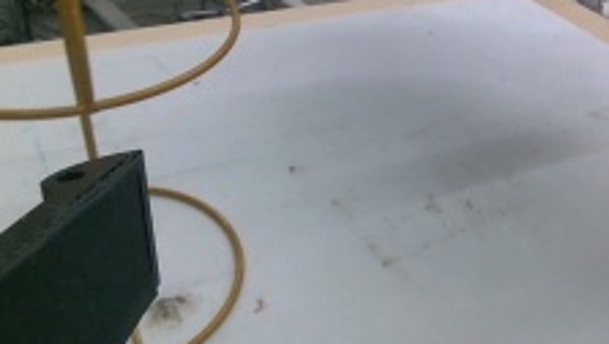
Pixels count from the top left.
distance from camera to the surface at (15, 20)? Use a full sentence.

From the look of it, the surface at (15, 20) is 71.1 inches from the camera.

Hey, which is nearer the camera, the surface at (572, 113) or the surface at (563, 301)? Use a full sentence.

Between the surface at (572, 113) and the surface at (563, 301), the one more in the foreground is the surface at (563, 301).

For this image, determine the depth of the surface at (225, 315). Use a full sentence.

From the lens, the surface at (225, 315) is about 14.8 inches away.

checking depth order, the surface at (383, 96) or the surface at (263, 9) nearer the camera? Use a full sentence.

Of the surface at (383, 96) and the surface at (263, 9), the camera is closer to the surface at (383, 96).

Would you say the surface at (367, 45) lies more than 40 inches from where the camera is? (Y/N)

N

